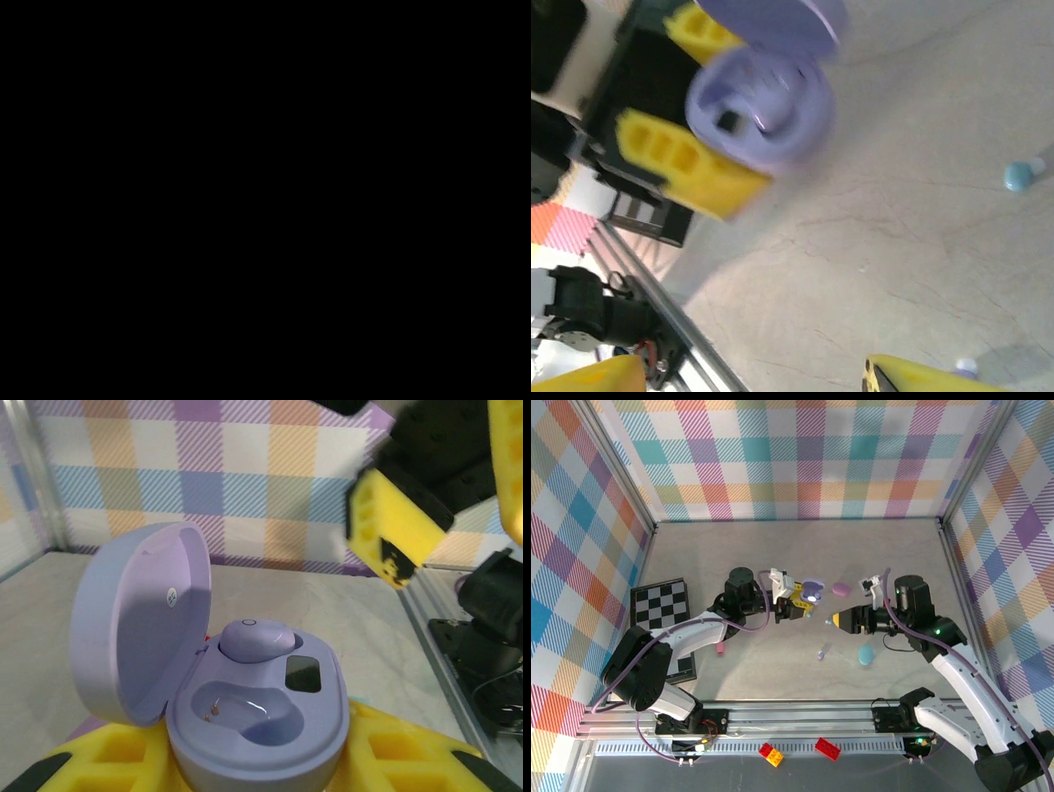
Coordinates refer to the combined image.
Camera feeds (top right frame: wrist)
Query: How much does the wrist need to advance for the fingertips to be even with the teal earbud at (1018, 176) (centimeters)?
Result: about 19.9 cm
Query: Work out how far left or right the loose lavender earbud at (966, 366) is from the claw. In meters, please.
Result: right: 0.147 m
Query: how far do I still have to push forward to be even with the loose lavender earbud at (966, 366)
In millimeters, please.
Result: about 133 mm
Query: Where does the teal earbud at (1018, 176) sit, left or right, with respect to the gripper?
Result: right
